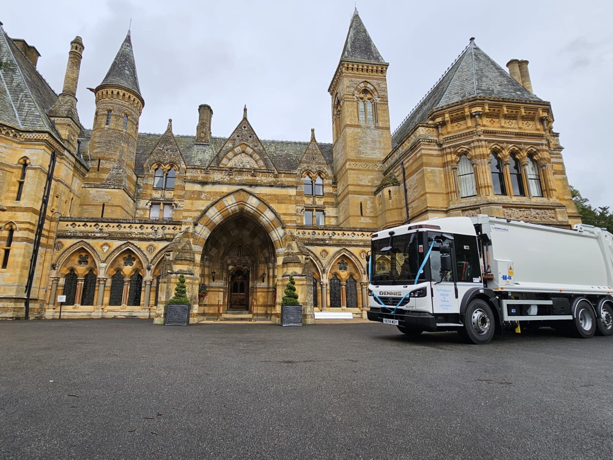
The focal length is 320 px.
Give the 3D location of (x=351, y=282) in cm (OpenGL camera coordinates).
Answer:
(253, -305, -1900)

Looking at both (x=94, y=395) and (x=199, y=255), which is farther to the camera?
(x=199, y=255)

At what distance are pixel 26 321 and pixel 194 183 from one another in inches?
380

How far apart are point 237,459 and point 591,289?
1242 cm

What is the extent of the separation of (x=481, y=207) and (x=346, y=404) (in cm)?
1673

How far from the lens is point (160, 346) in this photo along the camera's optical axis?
734cm

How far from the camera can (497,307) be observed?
30.3ft

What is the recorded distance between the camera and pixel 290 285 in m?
14.1

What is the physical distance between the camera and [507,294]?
9.35 metres

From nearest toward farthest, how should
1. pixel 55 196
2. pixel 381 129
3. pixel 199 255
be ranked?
pixel 199 255 < pixel 55 196 < pixel 381 129

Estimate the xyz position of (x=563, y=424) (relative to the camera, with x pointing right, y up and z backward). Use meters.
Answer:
(2.55, -1.95, -3.48)

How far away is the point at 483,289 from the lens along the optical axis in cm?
884

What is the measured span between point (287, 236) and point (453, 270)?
798cm

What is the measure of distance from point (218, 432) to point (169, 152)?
23925 mm

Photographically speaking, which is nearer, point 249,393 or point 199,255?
point 249,393

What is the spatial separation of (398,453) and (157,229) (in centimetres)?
1787

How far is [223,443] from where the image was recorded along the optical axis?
263 cm

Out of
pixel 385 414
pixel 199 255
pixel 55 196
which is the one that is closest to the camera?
pixel 385 414

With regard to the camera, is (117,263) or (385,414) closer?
(385,414)

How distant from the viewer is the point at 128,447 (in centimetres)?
247

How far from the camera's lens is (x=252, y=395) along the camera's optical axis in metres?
3.90

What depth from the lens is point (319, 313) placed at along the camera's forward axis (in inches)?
675

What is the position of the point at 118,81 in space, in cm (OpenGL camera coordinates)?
(-1359, 1071, -2233)
